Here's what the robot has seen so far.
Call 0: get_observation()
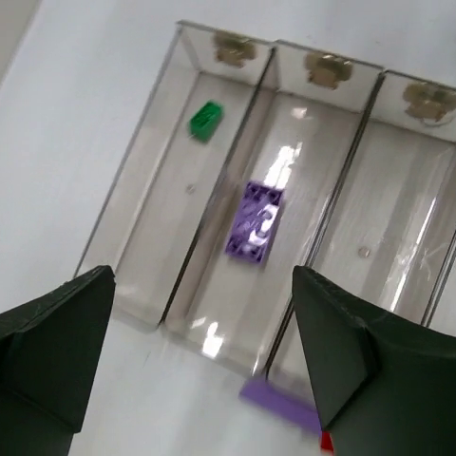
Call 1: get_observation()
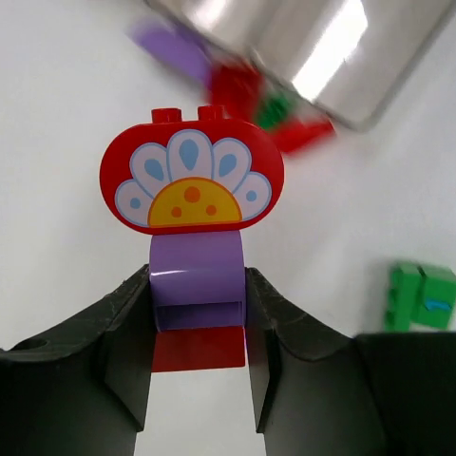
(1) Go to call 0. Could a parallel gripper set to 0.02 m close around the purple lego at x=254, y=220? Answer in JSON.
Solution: {"value": false}
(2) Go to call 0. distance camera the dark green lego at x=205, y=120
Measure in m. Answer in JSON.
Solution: {"value_m": 0.331}
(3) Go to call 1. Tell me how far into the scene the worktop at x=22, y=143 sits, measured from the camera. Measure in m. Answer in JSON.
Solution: {"value_m": 0.349}
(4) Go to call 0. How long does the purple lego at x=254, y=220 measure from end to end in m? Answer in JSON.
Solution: {"value_m": 0.063}
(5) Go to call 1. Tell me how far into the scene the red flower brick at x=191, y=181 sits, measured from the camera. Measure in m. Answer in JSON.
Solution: {"value_m": 0.127}
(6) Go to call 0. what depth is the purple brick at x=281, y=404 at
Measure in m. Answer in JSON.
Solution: {"value_m": 0.269}
